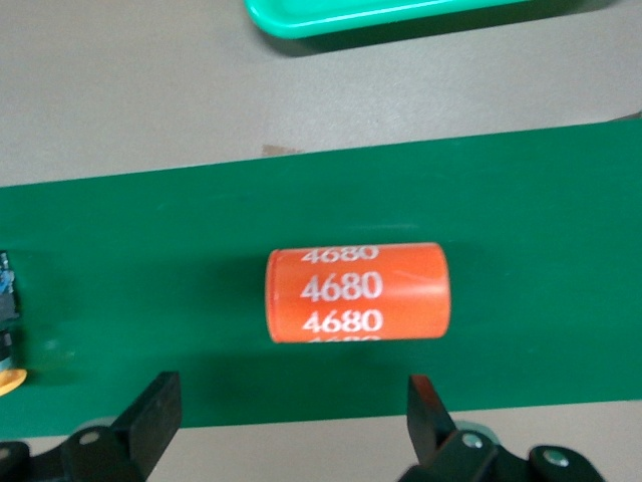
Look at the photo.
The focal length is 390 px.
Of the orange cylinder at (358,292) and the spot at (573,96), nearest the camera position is the orange cylinder at (358,292).
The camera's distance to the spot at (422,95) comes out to ten inches.
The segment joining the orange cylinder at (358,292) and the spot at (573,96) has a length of eight inches.
